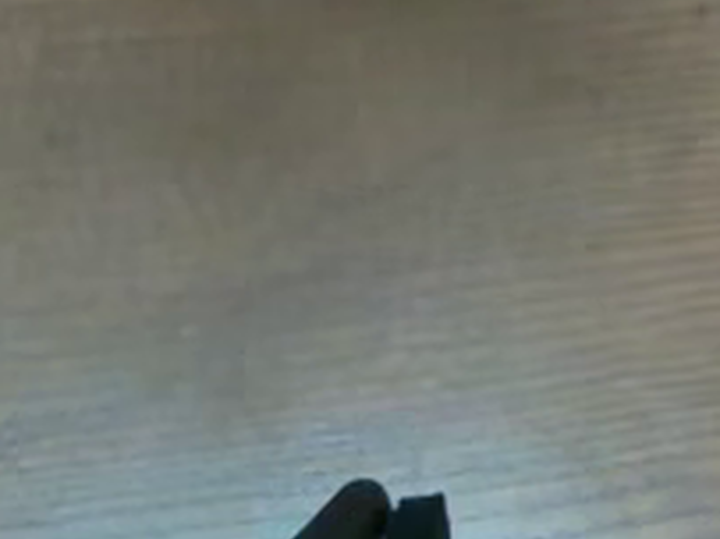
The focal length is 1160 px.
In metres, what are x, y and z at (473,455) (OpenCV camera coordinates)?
(0.029, 0.046, 0.291)

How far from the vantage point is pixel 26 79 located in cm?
28.8

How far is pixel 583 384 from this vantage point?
0.293 m

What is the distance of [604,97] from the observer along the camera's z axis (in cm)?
29.5

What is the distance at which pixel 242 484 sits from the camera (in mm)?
289

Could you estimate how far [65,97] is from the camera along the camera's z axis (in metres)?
0.289

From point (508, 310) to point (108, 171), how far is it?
0.334 ft

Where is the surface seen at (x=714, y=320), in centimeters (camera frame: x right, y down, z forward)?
(9.3, 1.4, 29.5)

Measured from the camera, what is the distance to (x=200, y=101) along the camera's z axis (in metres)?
0.290

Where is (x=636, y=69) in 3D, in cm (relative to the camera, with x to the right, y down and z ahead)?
(7.3, -5.3, 29.6)

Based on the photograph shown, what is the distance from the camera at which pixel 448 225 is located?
292 mm

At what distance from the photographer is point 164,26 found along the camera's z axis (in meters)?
0.290

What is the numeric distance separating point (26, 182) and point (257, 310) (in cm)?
6.1

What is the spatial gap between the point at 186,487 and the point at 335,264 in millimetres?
61

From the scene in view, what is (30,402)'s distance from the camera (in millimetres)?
287

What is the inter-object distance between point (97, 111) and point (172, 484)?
89 millimetres
